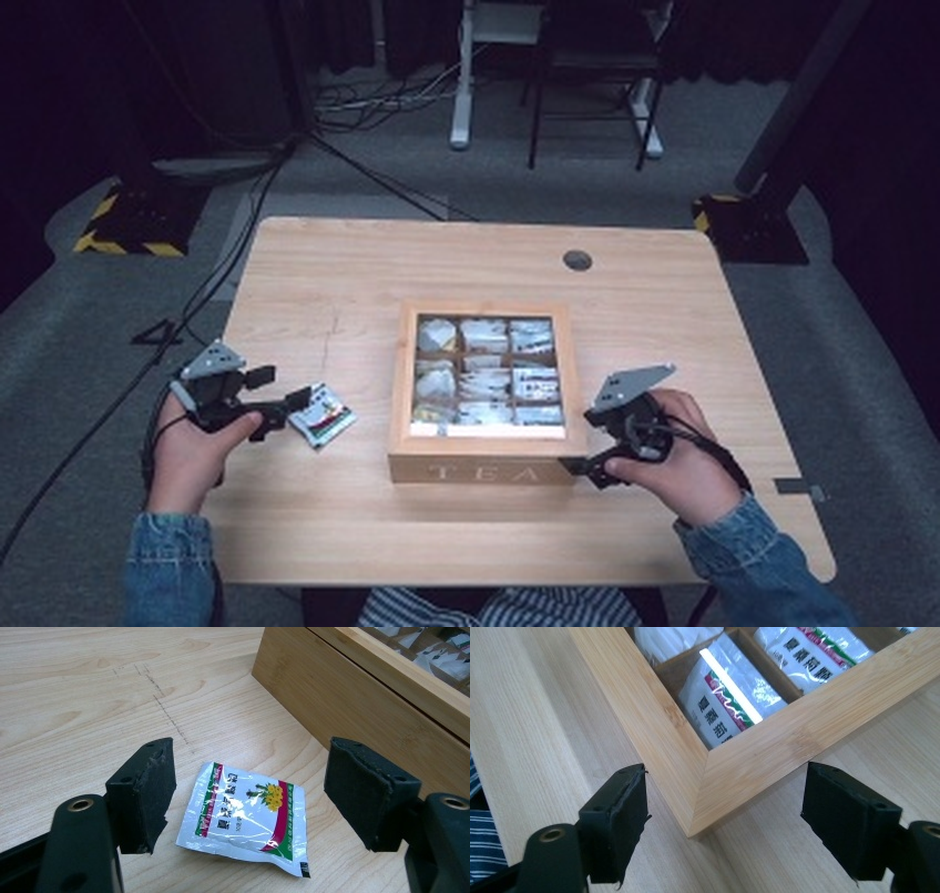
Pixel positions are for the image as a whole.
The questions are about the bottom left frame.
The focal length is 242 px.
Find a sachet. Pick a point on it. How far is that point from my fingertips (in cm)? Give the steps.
Where the fingertips would meet: at (256, 764), depth ≈ 11.2 cm
Sachet: at (244, 819), depth ≈ 15.7 cm
Forward = object depth − fingertip depth = 15.7 − 11.2 = 4.5 cm
Right of the fingertips ≈ -0.4 cm
Down from the fingertips ≈ 3.6 cm
Total distance = √(forward² + right² + down²) = √(4.5² + (-0.4)² + 3.6²) = 5.8 cm
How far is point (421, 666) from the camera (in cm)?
19.3
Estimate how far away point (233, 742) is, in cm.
20.4
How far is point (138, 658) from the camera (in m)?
0.247
